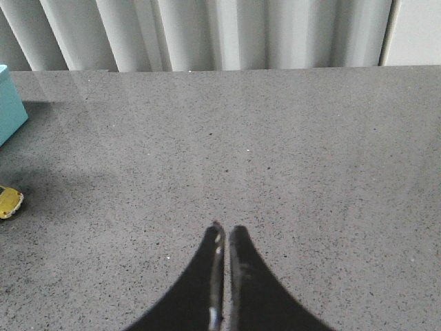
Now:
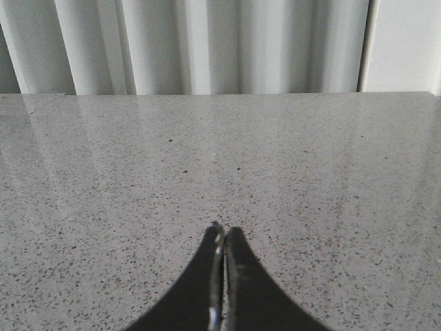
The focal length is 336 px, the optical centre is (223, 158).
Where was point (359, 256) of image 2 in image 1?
[356, 254]
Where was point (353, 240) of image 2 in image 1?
[353, 240]
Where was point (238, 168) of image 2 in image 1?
[268, 167]
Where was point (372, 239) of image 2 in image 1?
[367, 240]
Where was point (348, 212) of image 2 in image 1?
[352, 215]
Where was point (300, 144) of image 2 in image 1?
[320, 138]
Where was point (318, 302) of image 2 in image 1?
[324, 290]
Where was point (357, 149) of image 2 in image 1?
[369, 145]
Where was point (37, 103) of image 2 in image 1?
[87, 83]
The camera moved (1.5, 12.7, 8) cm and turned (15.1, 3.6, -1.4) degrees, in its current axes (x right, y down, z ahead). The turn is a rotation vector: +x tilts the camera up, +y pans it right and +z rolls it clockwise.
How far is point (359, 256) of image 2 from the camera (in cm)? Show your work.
Same point in image 1: (356, 254)
Lens distortion: small
Without the rotation = (356, 254) rotated by (-15.1, -3.6, 1.4) degrees = (343, 360)
Shift in y = 360 − 256 = 104 px
Pixels from centre = 360 − 158 = 202 px
Depth = (focal length × move down − pixels from centre × move ahead) ÷ shift = (336 × 12.7 − 202 × 8) ÷ 104 = (4267.2 − 1616) ÷ 104 = 2651.2 ÷ 104 = 25.5 cm
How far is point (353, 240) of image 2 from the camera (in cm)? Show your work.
Same point in image 1: (353, 240)
Lens distortion: small
Without the rotation = (353, 240) rotated by (-15.1, -3.6, 1.4) degrees = (338, 343)
Shift in y = 343 − 240 = 103 px
Pixels from centre = 343 − 158 = 185 px
Depth = (focal length × move down − pixels from centre × move ahead) ÷ shift = (336 × 12.7 − 185 × 8) ÷ 103 = (4267.2 − 1480) ÷ 103 = 2787.2 ÷ 103 = 27.1 cm
